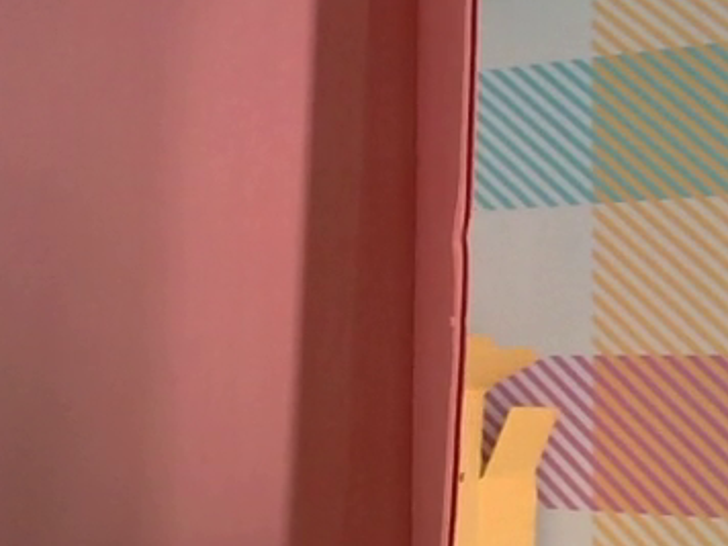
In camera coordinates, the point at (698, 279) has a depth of 43 cm.
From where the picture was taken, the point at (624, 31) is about 47 cm away.
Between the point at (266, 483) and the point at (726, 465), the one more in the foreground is the point at (266, 483).
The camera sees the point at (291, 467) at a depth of 14 cm.
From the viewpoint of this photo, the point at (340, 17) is 15 cm away.
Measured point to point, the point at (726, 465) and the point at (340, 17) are 36 cm apart.
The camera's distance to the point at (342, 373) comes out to 14 cm.
